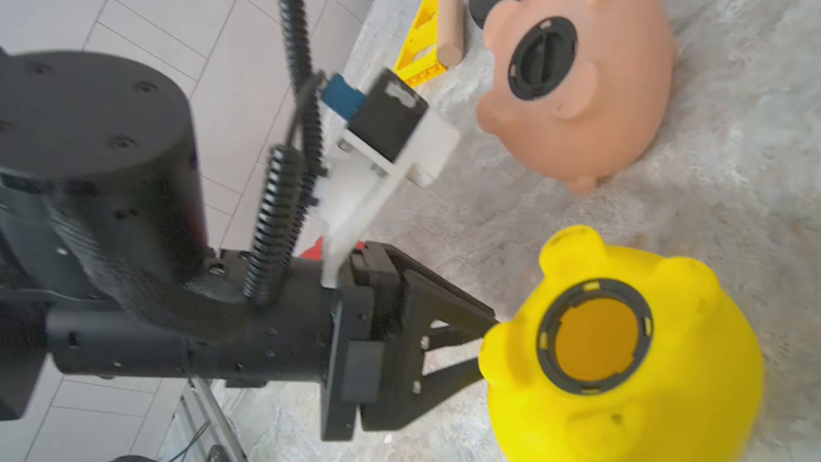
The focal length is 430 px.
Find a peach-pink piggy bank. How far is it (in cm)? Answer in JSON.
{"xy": [581, 41], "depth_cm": 22.3}
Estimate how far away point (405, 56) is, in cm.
55.0
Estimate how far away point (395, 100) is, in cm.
19.1
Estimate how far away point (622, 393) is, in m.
0.146
